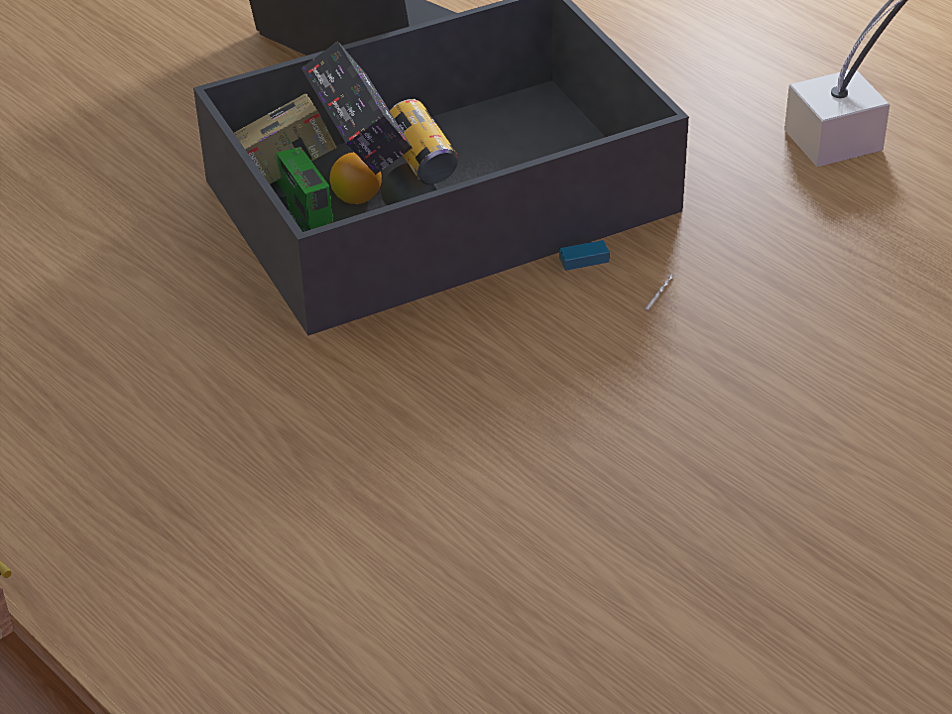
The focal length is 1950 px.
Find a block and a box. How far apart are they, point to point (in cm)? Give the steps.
Block: at (584, 255), depth ≈ 278.1 cm
Box: at (286, 135), depth ≈ 284.2 cm
Gap in the image plane ≈ 46.7 cm
Depth gap = 284.2 - 278.1 = 6.1 cm
Total distance = sqrt(gap in the image plane^2 + depth gap^2) = sqrt(46.7^2 + 6.1^2) = 47.1 cm
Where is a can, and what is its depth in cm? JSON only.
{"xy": [424, 143], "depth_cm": 279.0}
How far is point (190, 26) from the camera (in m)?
3.285
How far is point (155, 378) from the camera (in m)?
2.635
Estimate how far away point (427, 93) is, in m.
3.039
